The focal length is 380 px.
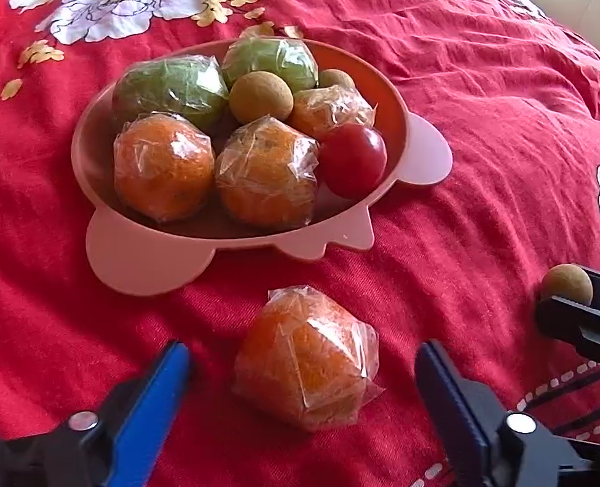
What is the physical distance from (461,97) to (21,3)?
41.2 centimetres

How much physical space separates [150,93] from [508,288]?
169 mm

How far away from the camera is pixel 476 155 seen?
0.572ft

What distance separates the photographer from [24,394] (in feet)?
0.304

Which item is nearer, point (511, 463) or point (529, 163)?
point (511, 463)

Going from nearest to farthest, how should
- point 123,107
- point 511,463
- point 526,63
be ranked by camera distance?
point 511,463
point 123,107
point 526,63

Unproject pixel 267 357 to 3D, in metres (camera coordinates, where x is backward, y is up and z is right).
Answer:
(-0.096, -0.030, -0.009)

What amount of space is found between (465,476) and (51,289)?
0.140 meters

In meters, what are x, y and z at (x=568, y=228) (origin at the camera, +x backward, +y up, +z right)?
(-0.163, 0.009, 0.141)

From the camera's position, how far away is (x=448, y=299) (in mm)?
136

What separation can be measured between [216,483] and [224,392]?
0.030 m

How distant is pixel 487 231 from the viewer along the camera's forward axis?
0.154 m

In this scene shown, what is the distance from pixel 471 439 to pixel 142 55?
0.792 ft

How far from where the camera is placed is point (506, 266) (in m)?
0.148

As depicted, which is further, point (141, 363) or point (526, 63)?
point (526, 63)

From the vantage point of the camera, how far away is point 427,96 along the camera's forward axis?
0.664 feet

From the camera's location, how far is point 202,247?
0.121 metres

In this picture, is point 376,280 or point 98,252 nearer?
point 98,252

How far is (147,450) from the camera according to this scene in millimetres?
74

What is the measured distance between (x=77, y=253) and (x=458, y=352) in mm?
144

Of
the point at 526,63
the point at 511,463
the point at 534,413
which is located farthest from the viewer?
the point at 526,63

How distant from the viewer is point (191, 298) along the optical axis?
12.4 cm

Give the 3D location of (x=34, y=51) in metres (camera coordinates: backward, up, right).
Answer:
(-0.180, 0.127, -0.173)
